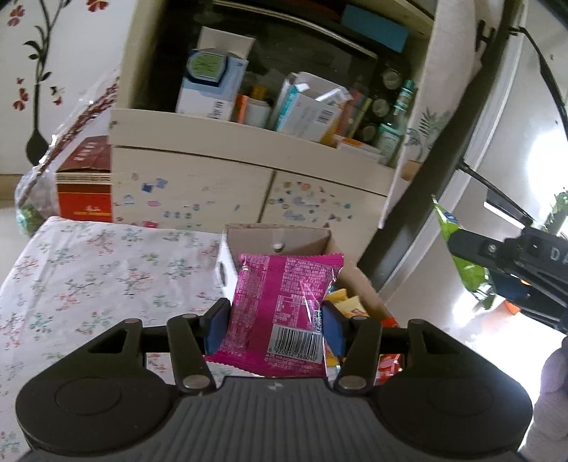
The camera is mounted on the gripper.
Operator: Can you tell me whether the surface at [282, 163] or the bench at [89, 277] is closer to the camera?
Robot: bench at [89, 277]
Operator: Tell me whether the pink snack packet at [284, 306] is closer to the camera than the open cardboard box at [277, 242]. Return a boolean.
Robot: true
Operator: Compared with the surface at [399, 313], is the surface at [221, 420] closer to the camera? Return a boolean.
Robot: true
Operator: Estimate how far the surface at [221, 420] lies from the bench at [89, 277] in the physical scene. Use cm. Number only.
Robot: 35.6
